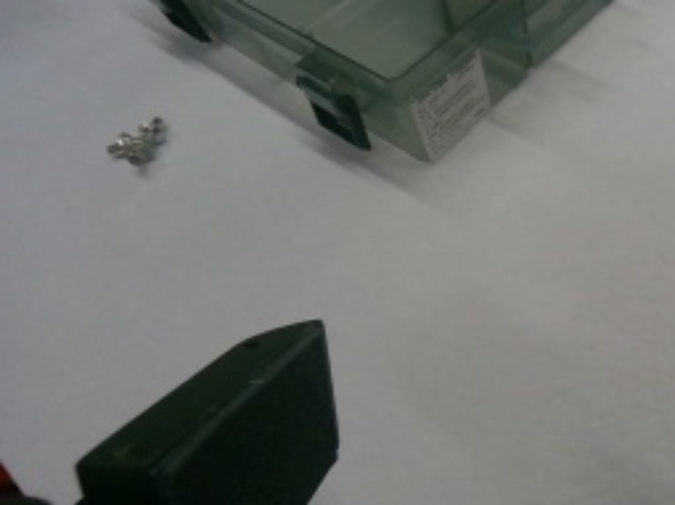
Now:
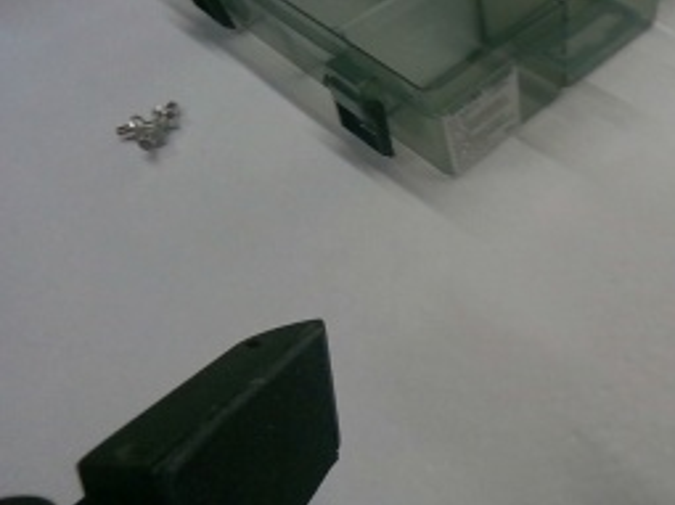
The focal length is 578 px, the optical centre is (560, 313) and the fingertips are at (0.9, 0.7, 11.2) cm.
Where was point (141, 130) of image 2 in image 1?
[129, 147]
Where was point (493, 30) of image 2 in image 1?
[458, 19]
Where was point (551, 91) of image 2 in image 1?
[518, 72]
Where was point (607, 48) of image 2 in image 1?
[567, 25]
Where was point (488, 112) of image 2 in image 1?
[456, 97]
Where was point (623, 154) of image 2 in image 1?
[593, 127]
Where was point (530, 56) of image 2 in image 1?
[492, 39]
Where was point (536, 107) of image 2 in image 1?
[505, 89]
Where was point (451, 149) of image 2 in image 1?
[423, 136]
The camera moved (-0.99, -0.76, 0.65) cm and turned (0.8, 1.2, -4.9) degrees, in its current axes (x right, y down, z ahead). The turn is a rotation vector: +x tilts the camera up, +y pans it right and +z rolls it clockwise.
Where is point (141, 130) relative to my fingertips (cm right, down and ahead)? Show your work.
Match in image 1: (129, 147)
Lens distortion: small
Without the rotation = (129, 147) rotated by (-0.8, -1.2, 4.9) degrees = (128, 116)
Disparity in y = 116 - 130 = -14 px
Pixels from centre = 116 - 313 = -197 px
Depth = (focal length * move down - pixels from centre * move ahead) / disparity = (578 * (-0.76) - (-197) * 0.65) / (-14) = (-439.28 - (-128.05)) / (-14) = -311.23 / (-14) = 22.2 cm
Right of the camera ~ -16.3 cm
Down from the camera ~ -7.2 cm
Offset = (right, down, depth) - fingertips = (-16.3, -7.2, 22.2) - (0.9, 0.7, 11.2) = (-17.2, -7.9, 11.0) cm
Between the fingers? no
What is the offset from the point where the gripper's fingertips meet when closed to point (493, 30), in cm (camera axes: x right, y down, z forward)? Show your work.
Match in image 1: (458, 19)
Lens distortion: small
Without the rotation = (458, 19) rotated by (-0.8, -1.2, 4.9) degrees = (471, 20)
Disparity in x = 471 - 493 = -22 px
Pixels from centre = 471 - 560 = -89 px
Depth = (focal length * move right - pixels from centre * move ahead) / disparity = (578 * (-0.99) - (-89) * 0.65) / (-22) = (-572.22 - (-57.85)) / (-22) = -514.37 / (-22) = 23.4 cm
Right of the camera = (x - centre x) * depth / focal length = (493 - 560) * 23.4 / 578 = -2.7 cm
Down from the camera = (y - centre y) * depth / focal length = (30 - 313) * 23.4 / 578 = -11.5 cm
Offset = (right, down, depth) - fingertips = (-2.7, -11.5, 23.4) - (0.9, 0.7, 11.2) = (-3.6, -12.2, 12.2) cm
Between the fingers? no
